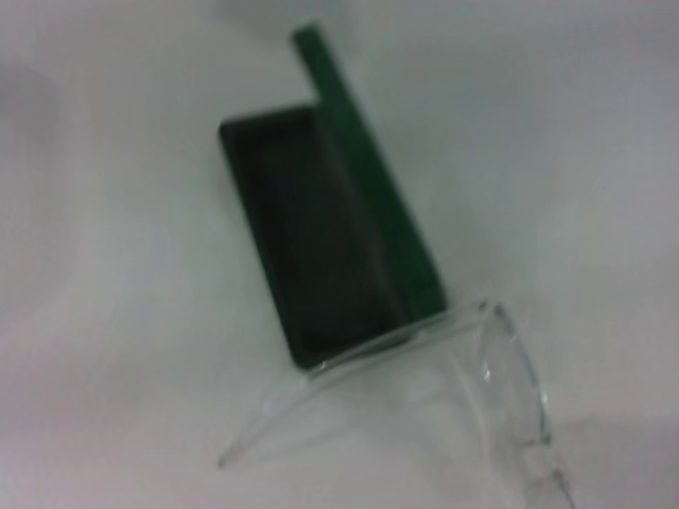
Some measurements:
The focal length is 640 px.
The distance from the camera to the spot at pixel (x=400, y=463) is 31.4 cm.
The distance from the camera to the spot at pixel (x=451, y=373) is 33.7 cm.
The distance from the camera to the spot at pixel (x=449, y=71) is 44.6 cm.
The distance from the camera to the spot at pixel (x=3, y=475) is 29.6 cm.
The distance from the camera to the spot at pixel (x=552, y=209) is 39.4 cm.
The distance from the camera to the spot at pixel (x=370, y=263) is 35.5 cm.
